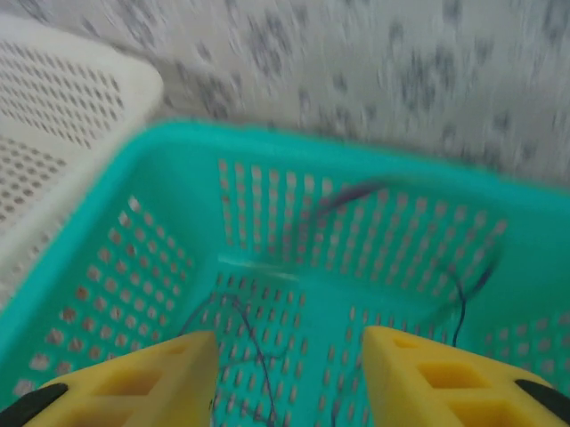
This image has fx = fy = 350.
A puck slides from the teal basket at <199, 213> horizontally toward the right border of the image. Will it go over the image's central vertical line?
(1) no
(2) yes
2
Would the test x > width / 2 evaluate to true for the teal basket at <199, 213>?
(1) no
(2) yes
1
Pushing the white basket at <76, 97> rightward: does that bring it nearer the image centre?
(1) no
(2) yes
2
